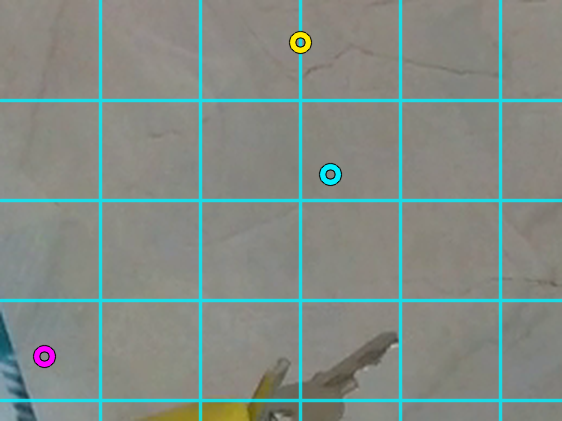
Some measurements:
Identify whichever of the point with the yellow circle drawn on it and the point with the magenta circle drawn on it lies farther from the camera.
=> the point with the magenta circle drawn on it
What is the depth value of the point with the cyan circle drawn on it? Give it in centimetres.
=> about 31.8 cm
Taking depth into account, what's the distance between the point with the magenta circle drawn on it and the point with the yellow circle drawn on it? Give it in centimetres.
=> about 33.5 cm
